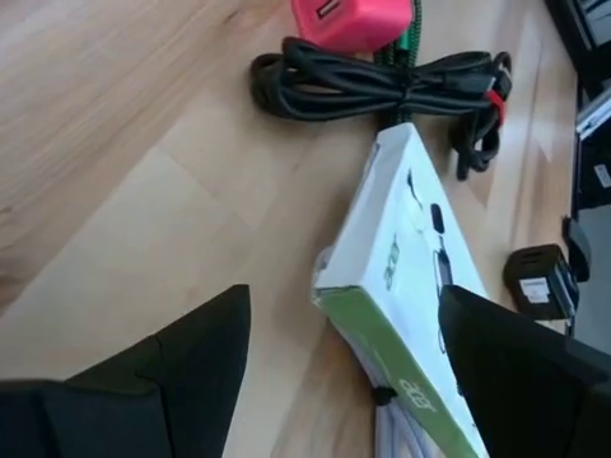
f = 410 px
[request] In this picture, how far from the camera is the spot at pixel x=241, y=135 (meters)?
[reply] From the lens, the spot at pixel x=241, y=135 is about 0.147 m away.
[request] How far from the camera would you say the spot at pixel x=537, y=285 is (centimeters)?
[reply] The estimated depth of the spot at pixel x=537, y=285 from the camera is 25.4 cm.
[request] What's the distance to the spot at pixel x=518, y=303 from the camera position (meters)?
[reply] In camera coordinates, the spot at pixel x=518, y=303 has a depth of 0.268 m.
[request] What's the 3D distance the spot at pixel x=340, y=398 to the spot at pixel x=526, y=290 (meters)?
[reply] A straight line from the spot at pixel x=340, y=398 to the spot at pixel x=526, y=290 would be 0.166 m long.
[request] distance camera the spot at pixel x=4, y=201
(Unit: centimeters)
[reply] The spot at pixel x=4, y=201 has a depth from the camera of 9.7 cm.
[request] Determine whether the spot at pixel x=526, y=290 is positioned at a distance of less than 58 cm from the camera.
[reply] yes
